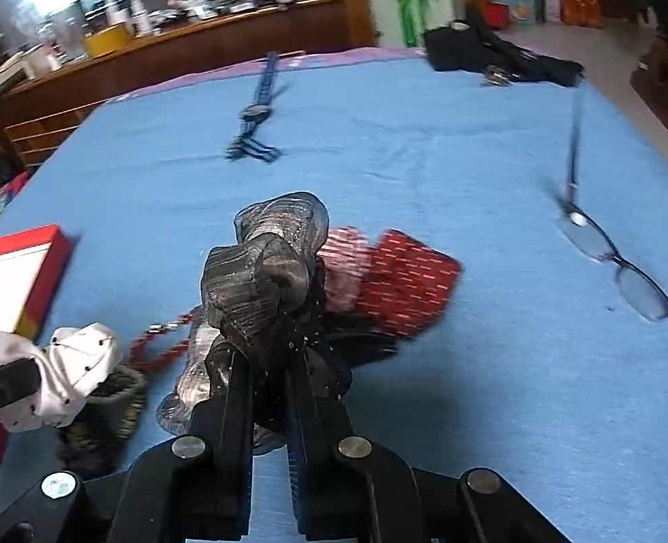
<question>Okay, the point at 142,394 versus the point at 155,39: which one's closer to the camera? Reply in plain English.</question>
<answer>I'd say the point at 142,394.</answer>
<question>Depth-wise, the point at 71,221 or the point at 63,110: which comes first? Reply in plain English.</question>
<answer>Pretty sure it's the point at 71,221.</answer>
<question>In terms of distance from the camera, does the point at 484,349 exceed the point at 179,198?</question>
<answer>No.</answer>
<question>If I'm looking through this camera, how far away is the point at 508,277? No need to be exact. Reply in plain English.</question>
<answer>I'd estimate 29cm.</answer>
<question>How far would I have to move to get from the point at 508,277 to the point at 179,198 in a straight line? No need to be exact. Reply in plain English.</question>
<answer>Straight line: 33cm.</answer>
